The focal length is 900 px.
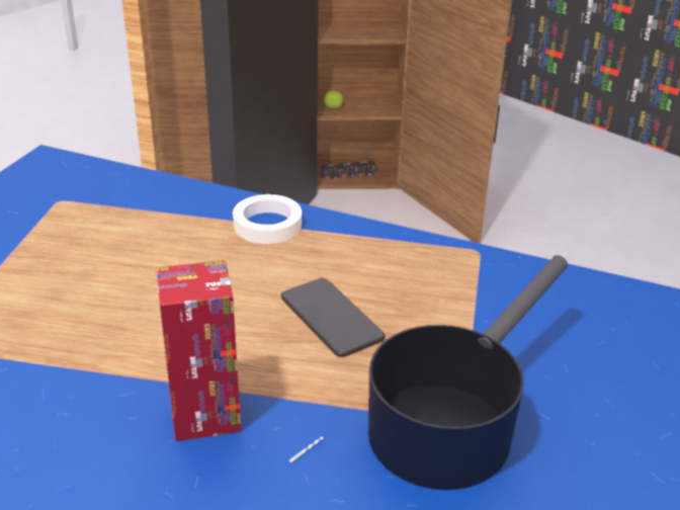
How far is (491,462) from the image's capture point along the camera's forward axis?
96.8 centimetres

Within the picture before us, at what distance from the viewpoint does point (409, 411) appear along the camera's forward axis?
1.06 meters

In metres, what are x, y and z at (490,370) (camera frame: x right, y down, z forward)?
(0.177, 0.136, 1.053)

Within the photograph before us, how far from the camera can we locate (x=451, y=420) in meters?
1.05

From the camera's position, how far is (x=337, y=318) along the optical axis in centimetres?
120.1

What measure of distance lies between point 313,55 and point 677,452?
213.7 centimetres

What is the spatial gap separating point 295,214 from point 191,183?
0.729 feet

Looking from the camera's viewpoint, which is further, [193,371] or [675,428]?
[675,428]

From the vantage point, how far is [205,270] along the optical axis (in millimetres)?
964

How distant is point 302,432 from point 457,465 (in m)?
0.19

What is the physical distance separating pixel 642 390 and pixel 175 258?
2.209 feet

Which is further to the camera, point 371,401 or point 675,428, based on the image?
point 675,428

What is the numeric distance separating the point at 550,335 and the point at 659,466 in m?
0.24

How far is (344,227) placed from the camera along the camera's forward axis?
4.609ft

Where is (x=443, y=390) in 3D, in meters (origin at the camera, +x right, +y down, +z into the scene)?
(0.127, 0.165, 1.095)

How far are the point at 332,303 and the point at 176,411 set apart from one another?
0.31 m

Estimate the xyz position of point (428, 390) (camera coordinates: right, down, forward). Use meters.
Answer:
(0.108, 0.165, 1.094)

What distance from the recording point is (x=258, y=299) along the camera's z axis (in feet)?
4.09

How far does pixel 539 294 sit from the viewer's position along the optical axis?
1090mm

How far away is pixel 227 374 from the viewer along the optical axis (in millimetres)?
984
